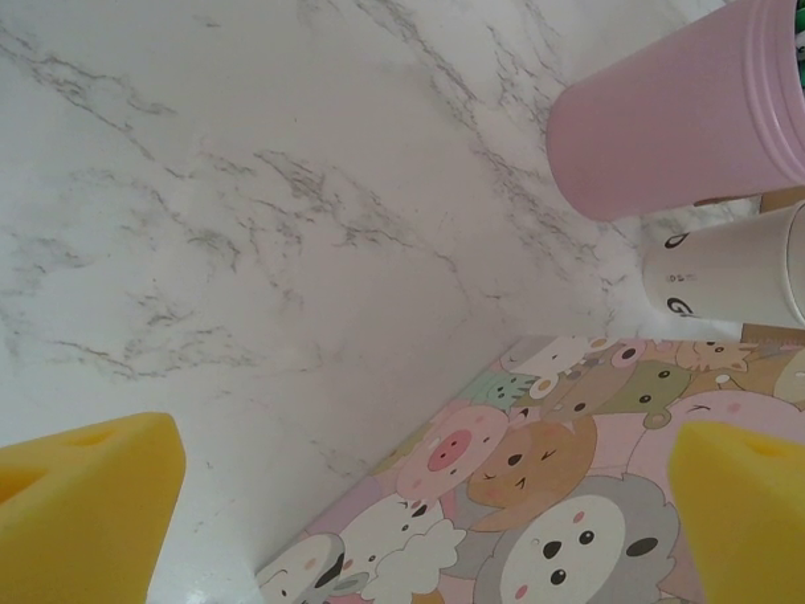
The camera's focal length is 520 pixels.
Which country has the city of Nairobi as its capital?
Kenya
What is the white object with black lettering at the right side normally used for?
Holding drinks
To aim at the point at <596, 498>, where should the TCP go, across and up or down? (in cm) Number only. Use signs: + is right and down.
[5.7, 7.4]
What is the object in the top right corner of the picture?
It is a pink cup with some green items inside it.
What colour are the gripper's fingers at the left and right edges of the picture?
Yellow
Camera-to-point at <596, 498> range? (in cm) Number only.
17.2
